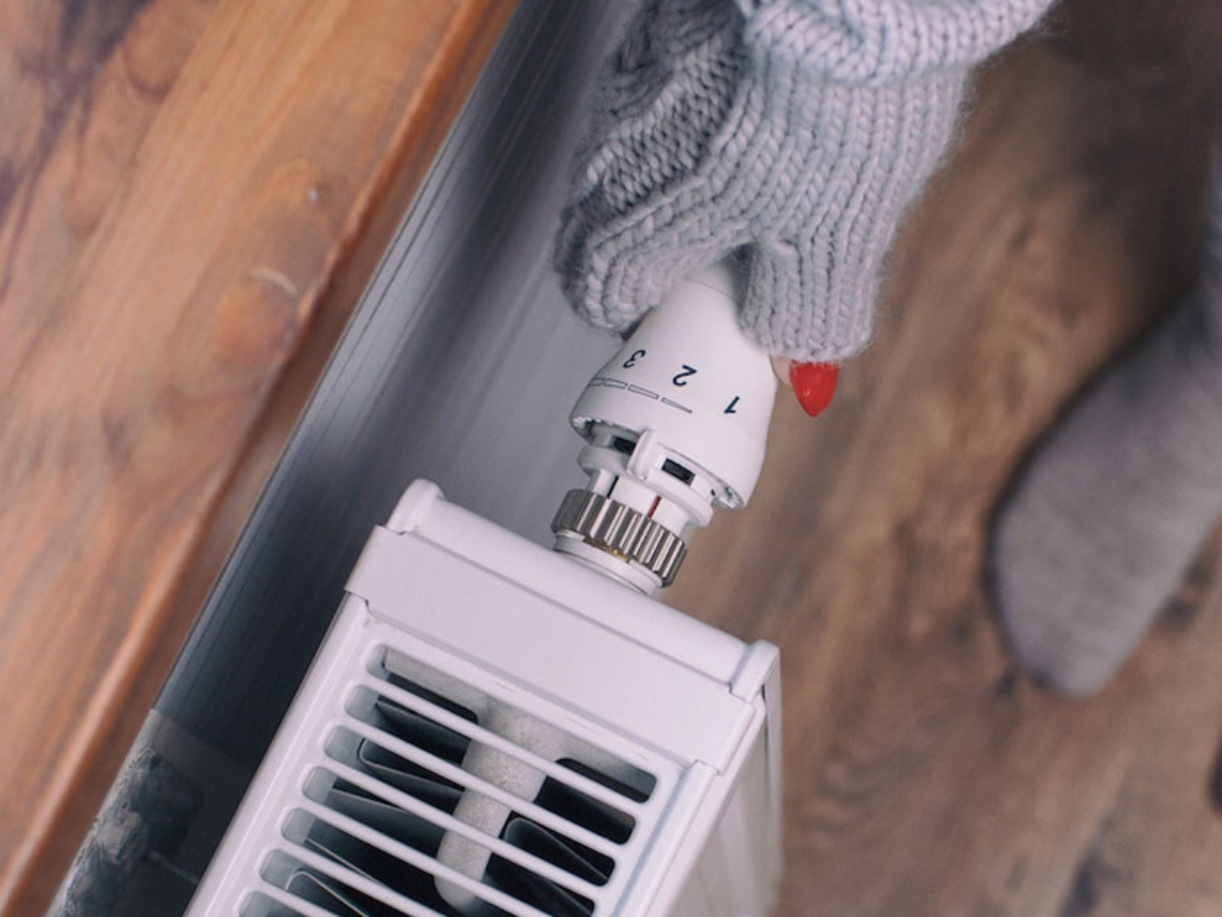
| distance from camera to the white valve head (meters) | 0.448 |
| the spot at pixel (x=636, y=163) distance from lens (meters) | 0.449 |
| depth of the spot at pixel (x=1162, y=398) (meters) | 0.756 |
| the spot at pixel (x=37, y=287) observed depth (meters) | 0.404 |
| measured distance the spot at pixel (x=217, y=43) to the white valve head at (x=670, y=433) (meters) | 0.134 |
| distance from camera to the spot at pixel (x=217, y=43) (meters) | 0.414 |
